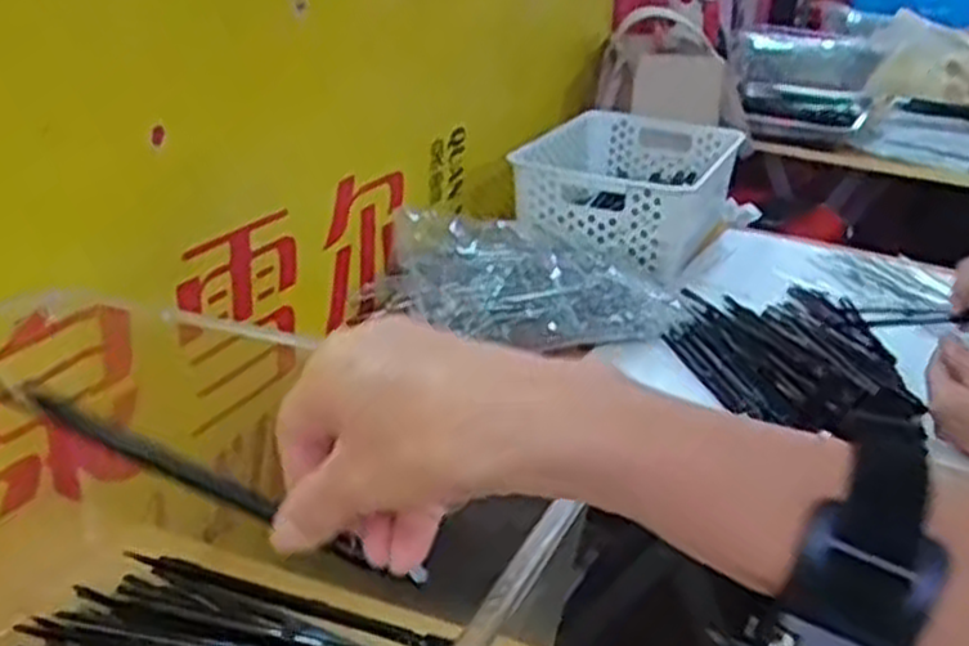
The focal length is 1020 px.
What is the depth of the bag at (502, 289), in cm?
90.2
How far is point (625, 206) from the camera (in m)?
1.12
